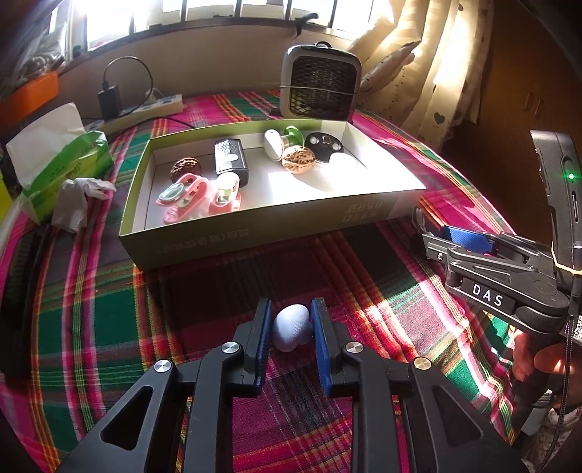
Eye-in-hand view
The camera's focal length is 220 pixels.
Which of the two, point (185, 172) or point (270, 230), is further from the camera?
point (185, 172)
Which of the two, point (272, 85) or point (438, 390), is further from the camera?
point (272, 85)
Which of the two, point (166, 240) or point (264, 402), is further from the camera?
point (166, 240)
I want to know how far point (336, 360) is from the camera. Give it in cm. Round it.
7 cm
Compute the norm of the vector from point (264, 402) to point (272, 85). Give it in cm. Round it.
67 cm
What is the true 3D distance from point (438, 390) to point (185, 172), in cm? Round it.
21 cm
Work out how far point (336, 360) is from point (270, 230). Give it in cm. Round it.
9 cm
